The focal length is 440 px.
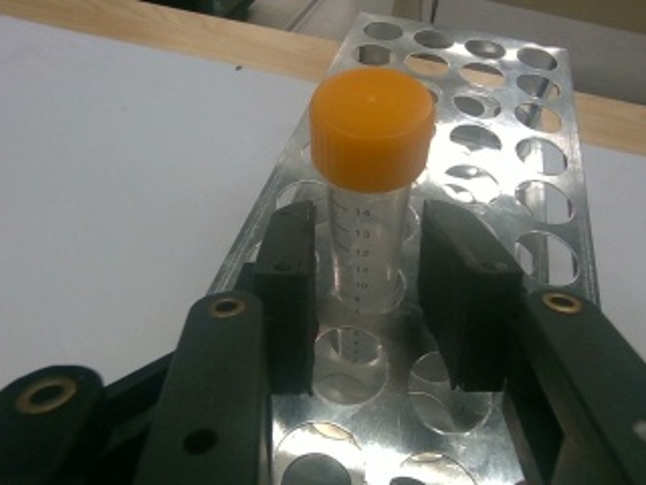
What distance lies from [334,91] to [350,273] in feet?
0.116

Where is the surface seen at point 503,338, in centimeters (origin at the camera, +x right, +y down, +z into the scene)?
(3.2, 1.7, 7.6)

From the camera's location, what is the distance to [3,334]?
0.181 m

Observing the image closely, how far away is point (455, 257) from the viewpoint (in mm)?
78

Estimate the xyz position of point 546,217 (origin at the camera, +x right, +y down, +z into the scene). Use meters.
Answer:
(0.069, -0.008, 0.133)

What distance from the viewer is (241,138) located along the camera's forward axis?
26.3cm

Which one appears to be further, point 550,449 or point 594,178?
point 594,178

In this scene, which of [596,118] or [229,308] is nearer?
[229,308]

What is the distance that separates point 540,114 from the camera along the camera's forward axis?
0.171 meters

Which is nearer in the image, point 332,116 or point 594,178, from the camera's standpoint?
point 332,116

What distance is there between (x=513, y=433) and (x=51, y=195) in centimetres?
23.8

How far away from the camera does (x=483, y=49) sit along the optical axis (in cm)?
19.9

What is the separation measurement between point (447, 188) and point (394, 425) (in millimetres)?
74

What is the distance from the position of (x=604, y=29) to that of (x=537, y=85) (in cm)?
221.3

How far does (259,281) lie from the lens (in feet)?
0.243

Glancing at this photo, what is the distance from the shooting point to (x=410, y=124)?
0.065 metres

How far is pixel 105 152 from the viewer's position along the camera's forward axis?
251mm

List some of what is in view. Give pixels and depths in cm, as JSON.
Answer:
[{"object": "orange cap", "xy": [372, 114], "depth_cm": 6.3}]
